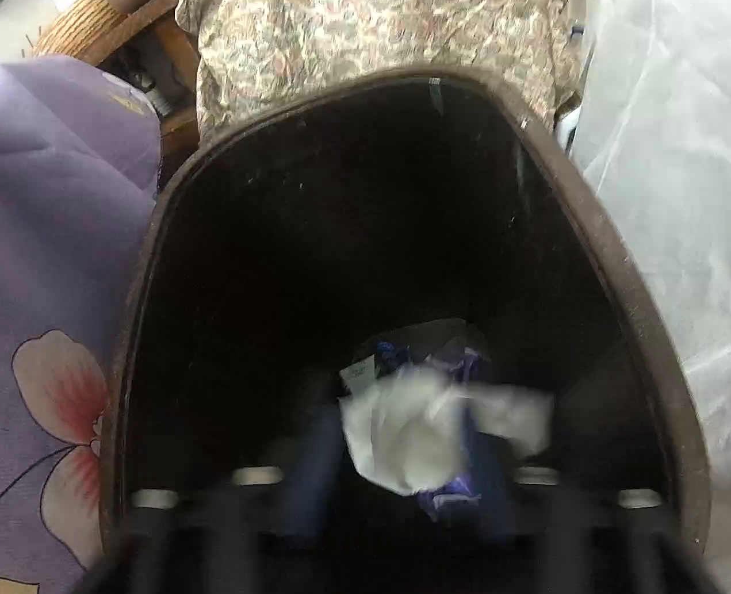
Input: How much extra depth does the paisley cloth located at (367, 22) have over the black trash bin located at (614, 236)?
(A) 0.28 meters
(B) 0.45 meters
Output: A
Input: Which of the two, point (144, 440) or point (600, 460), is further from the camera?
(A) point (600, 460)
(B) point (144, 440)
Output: B
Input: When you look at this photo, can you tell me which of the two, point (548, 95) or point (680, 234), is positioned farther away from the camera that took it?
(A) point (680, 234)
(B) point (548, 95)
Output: B
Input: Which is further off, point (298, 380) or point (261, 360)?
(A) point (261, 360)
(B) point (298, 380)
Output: B
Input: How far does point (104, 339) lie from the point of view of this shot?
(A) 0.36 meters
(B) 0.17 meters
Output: B
